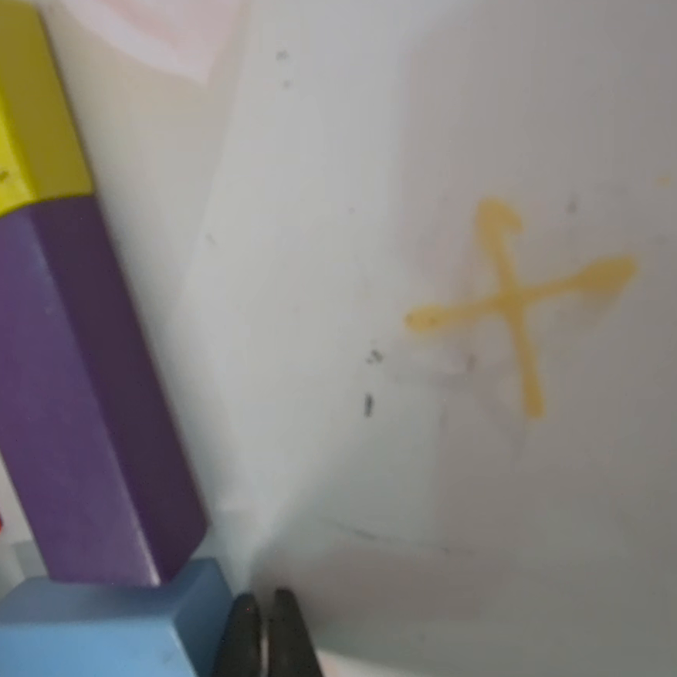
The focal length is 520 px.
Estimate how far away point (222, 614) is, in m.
0.096
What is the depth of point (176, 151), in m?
0.079
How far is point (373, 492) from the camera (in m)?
0.082
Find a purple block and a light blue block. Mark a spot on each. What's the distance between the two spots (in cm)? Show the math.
Purple block: at (25, 279), depth ≈ 8.0 cm
Light blue block: at (98, 655), depth ≈ 9.6 cm
Offset in the image plane ≈ 6.4 cm
Depth offset = 9.6 - 8.0 = 1.6 cm
Distance = sqrt(offset in the image plane^2 + depth offset^2) = sqrt(6.4^2 + 1.6^2) = 6.6 cm
